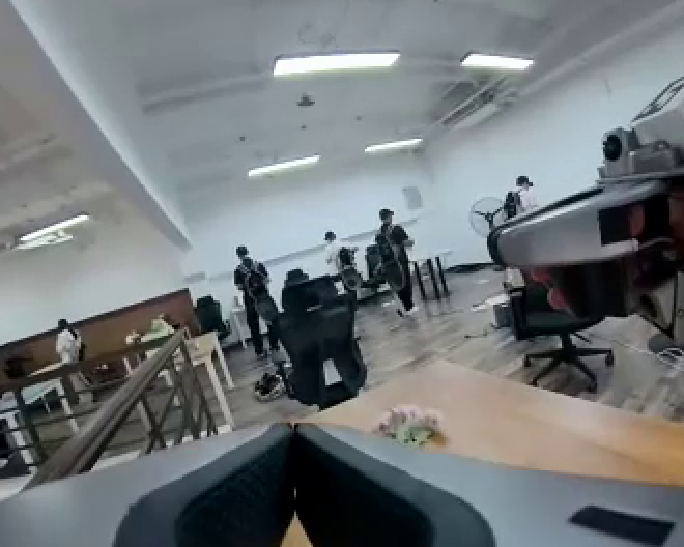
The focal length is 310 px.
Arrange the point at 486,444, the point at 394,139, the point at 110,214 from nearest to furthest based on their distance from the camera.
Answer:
the point at 486,444
the point at 110,214
the point at 394,139

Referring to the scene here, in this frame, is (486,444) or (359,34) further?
(359,34)

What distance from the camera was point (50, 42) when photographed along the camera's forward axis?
0.62 metres

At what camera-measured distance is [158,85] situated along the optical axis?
260.9cm

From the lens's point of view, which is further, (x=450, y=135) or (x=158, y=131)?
(x=450, y=135)

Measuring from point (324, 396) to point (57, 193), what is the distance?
4.52m

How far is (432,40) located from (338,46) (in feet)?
4.26

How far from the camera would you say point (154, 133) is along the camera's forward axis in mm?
3245

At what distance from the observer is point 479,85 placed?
4.51 meters

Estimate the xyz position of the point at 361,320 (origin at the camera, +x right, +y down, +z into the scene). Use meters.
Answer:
(0.330, 0.765, 5.114)

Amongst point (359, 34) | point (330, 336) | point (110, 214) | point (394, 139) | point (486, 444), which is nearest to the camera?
point (486, 444)

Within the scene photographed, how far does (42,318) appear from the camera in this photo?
392.9 cm

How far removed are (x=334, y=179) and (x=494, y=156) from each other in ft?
9.62

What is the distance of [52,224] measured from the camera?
3341 mm

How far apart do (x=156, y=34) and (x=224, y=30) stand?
0.62 m

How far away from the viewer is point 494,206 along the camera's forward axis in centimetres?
533.6

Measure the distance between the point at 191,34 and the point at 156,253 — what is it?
151.29 inches

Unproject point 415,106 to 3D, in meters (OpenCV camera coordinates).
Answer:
(1.358, -2.934, 5.156)

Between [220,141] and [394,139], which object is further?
[394,139]

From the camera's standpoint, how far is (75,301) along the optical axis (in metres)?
4.23

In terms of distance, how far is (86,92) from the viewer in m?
0.97

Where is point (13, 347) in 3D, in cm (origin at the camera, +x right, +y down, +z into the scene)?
(-562.9, 132.6, 360.2)

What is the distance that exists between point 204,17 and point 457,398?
3188 mm
